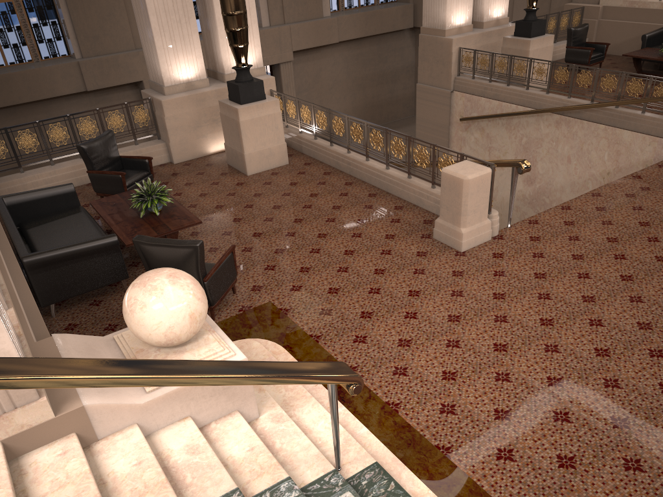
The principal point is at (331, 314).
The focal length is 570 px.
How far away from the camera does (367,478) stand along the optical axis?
350 centimetres

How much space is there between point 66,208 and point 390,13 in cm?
1441

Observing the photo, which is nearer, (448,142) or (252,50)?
(252,50)

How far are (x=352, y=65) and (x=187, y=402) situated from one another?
17.3 m

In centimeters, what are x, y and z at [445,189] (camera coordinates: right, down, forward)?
(118, -130, 594)

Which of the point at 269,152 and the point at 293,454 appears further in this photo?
the point at 269,152

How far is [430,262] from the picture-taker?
5919mm

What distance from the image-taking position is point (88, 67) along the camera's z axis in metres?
13.7

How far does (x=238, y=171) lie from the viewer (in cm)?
857

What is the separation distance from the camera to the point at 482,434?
3.93 meters

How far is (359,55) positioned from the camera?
18346mm

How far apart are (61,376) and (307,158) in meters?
7.18

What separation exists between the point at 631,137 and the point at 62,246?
8.24 metres

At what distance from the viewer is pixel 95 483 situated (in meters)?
2.76

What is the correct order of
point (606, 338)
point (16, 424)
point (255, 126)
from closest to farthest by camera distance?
point (16, 424), point (606, 338), point (255, 126)

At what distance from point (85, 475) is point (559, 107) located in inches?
368

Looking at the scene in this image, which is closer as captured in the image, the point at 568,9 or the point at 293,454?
the point at 293,454

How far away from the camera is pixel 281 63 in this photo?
16401mm

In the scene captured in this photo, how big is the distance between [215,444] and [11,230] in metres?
3.68

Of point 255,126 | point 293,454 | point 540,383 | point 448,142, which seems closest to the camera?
point 293,454

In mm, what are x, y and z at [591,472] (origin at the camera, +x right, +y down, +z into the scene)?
(1641, 1003, 3601)

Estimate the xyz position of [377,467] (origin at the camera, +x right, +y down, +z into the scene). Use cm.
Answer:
(29, 96, 356)

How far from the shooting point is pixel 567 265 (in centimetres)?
567
